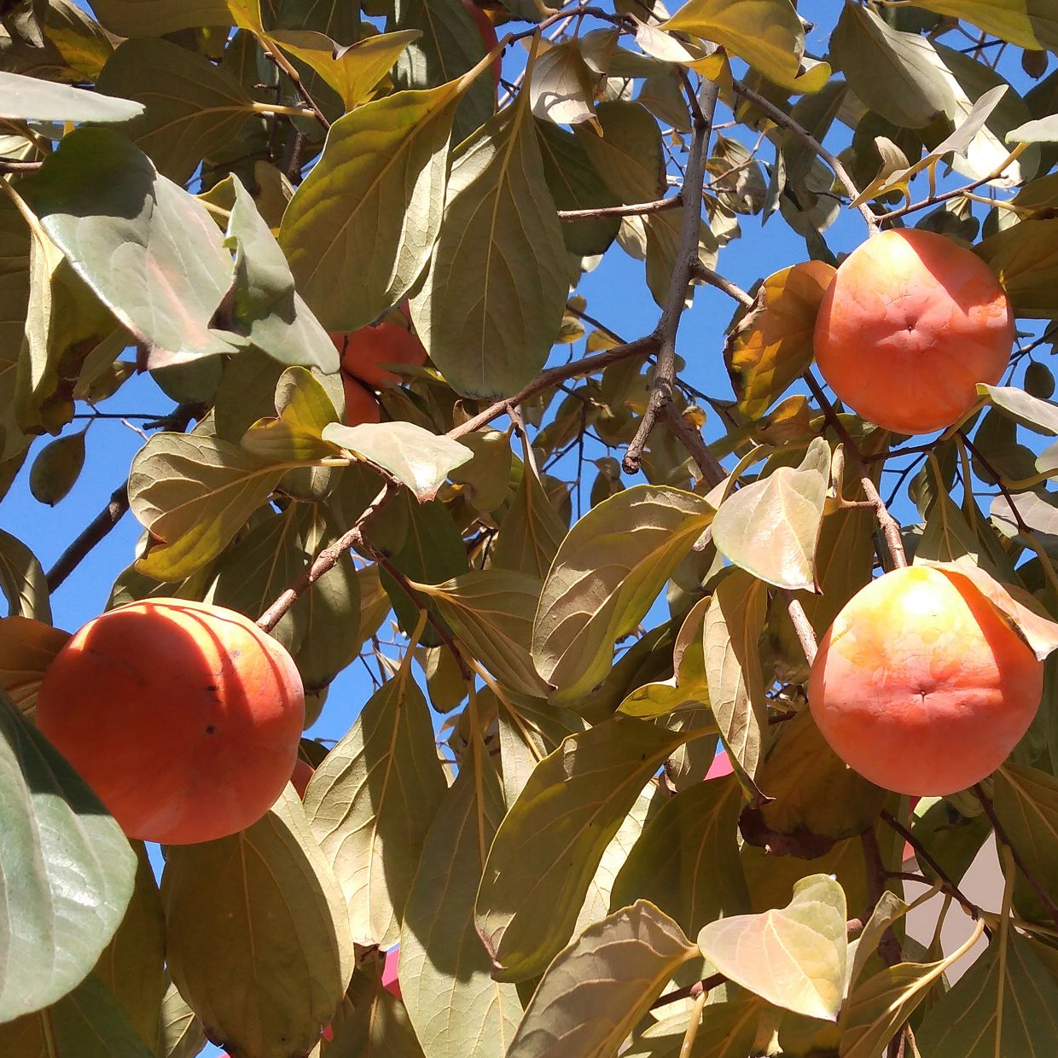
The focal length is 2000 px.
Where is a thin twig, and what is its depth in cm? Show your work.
Location: (677, 270)
Opposite edges: (638, 467), (713, 78)
Span in the image = sqrt((713 - 638)^2 + (467 - 78)^2) = 396 px
Real span: about 13.3 cm
Distance = focal length * real span / span in the image = 2000 * 13.3 / 396 = 67.2 cm
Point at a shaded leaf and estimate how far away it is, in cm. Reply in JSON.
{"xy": [258, 940], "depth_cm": 57.4}
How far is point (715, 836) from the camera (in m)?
0.614
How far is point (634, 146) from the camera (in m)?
0.803
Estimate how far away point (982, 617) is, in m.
0.514
